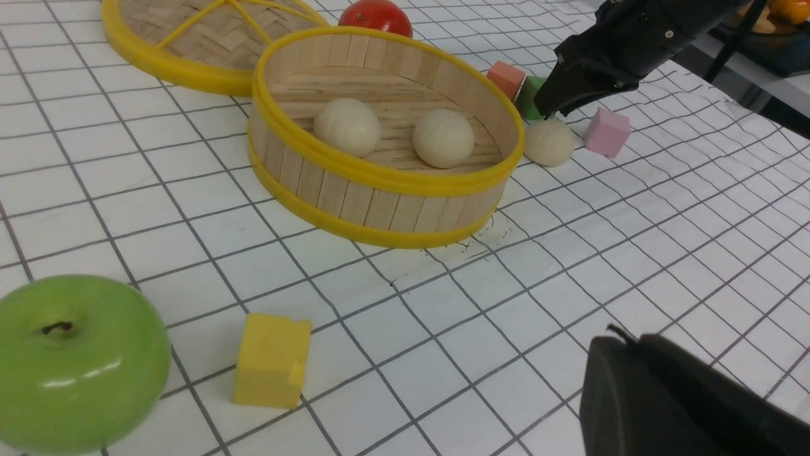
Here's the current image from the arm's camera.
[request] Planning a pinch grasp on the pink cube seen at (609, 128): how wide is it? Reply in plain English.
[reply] Width-wise, the pink cube seen at (609, 128) comes in at 4.2 cm.
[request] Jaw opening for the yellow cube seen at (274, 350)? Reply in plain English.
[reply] The real width of the yellow cube seen at (274, 350) is roughly 3.4 cm.
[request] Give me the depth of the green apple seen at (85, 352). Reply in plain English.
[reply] The green apple seen at (85, 352) sits 23.4 cm from the camera.
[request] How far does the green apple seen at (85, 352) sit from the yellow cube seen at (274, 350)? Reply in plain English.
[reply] In the real scene, the yellow cube seen at (274, 350) and the green apple seen at (85, 352) are separated by 8.9 cm, point to point.
